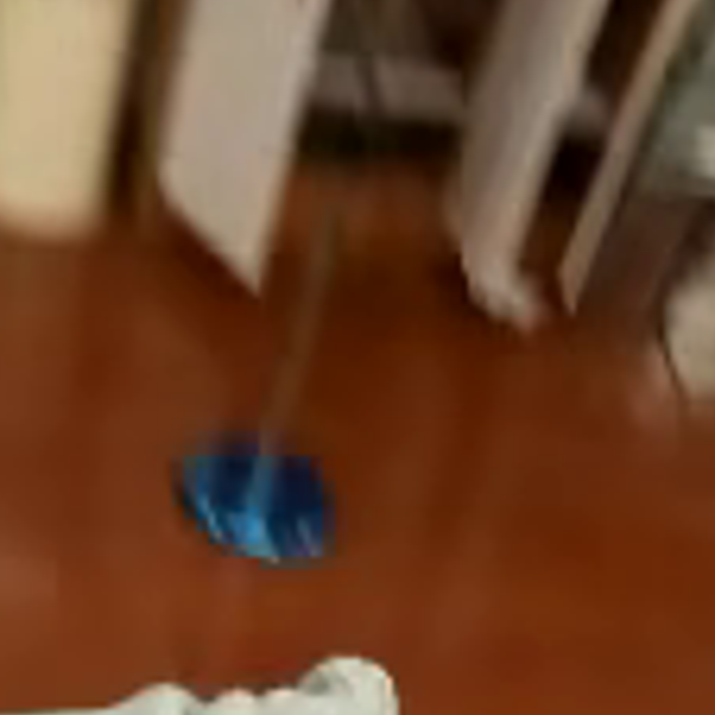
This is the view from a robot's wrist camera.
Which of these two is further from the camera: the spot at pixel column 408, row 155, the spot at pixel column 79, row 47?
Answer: spot at pixel column 408, row 155
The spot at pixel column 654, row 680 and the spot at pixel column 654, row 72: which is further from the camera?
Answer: spot at pixel column 654, row 72
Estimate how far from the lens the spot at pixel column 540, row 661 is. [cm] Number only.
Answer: 88.0
